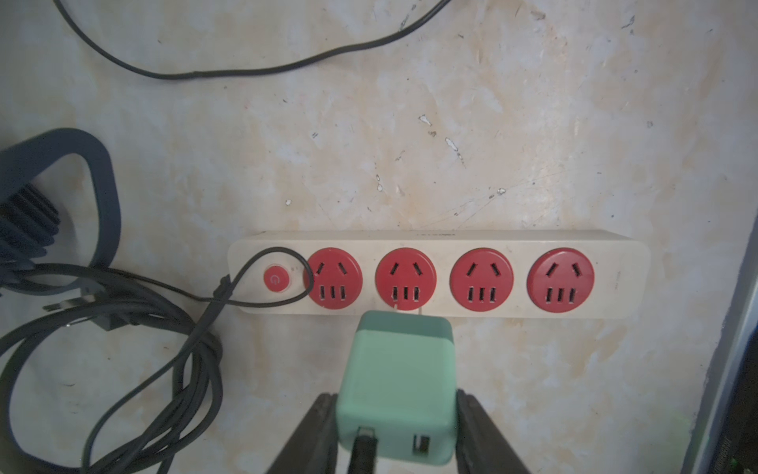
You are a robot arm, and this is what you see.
Prompt: Would cropping away the left half of the photo leave the cream power strip in it?
Response: Yes

Prompt: Which way would a fan aimed from the green plug adapter at the cream power strip push the air, left or right as seen by the camera?
Response: Right

Prompt: If you ran a tape measure from the lens to each object, which of the cream power strip or the green plug adapter would give the larger reading?
Response: The cream power strip

